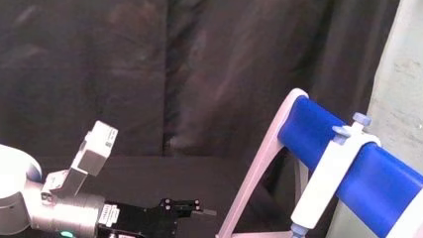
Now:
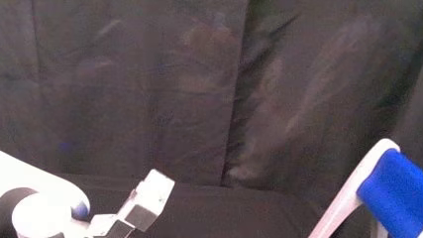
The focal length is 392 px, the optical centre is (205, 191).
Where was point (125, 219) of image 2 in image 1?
[77, 166]
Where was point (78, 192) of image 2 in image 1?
[29, 158]
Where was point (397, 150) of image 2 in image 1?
[306, 96]
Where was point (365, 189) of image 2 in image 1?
[284, 133]
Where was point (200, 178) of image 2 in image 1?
[142, 150]
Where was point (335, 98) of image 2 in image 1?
[257, 64]
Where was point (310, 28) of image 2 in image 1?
[228, 0]
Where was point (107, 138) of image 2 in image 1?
[47, 118]
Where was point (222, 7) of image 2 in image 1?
out of view
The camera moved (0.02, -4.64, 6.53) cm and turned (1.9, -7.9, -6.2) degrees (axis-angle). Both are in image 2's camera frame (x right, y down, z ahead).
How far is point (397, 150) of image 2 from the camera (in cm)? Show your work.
In image 1: (306, 96)
Lens distortion: small
With the camera's turn undone = (306, 96) rotated by (-1.9, 7.9, 6.2) degrees = (375, 120)
Parallax in y = 120 - 150 = -30 px
Pixels from centre = 120 - 191 = -71 px
Depth = (focal length · move down - pixels from centre · move ahead) / parallax = (392 · (-4.64) - (-71) · 6.53) / (-30) = (-1818.88 - (-463.63)) / (-30) = -1355.25 / (-30) = 45.2 cm
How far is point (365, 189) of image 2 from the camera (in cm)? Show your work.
In image 1: (284, 133)
Lens distortion: small
With the camera's turn undone = (284, 133) rotated by (-1.9, 7.9, 6.2) degrees = (347, 156)
Parallax in y = 156 - 189 = -33 px
Pixels from centre = 156 - 191 = -35 px
Depth = (focal length · move down - pixels from centre · move ahead) / parallax = (392 · (-4.64) - (-35) · 6.53) / (-33) = (-1818.88 - (-228.55)) / (-33) = -1590.33 / (-33) = 48.2 cm
